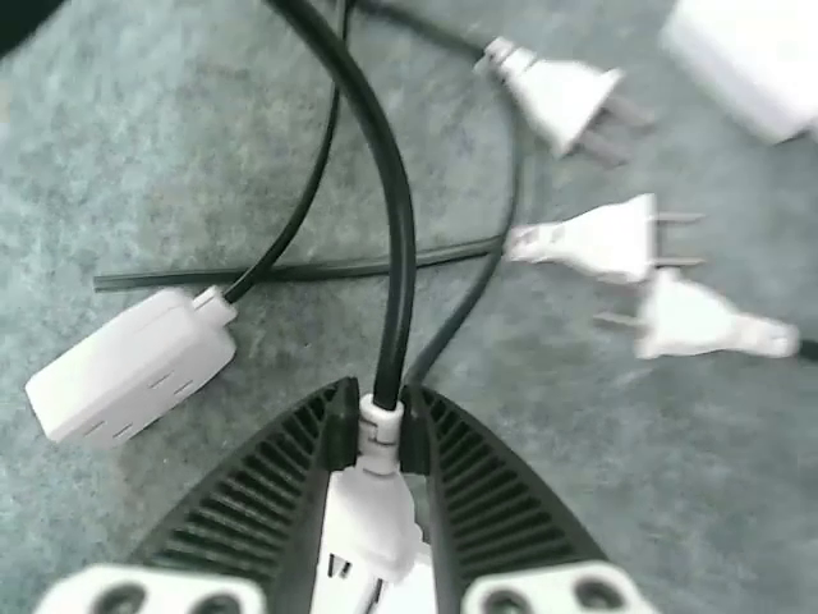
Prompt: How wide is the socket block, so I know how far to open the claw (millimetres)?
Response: About 32 millimeters across.

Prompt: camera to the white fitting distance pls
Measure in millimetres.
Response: It's 129 millimeters away.

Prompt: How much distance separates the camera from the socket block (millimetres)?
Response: Looks like 155 millimeters.

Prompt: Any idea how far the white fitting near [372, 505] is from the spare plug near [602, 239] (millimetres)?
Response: Around 94 millimeters.

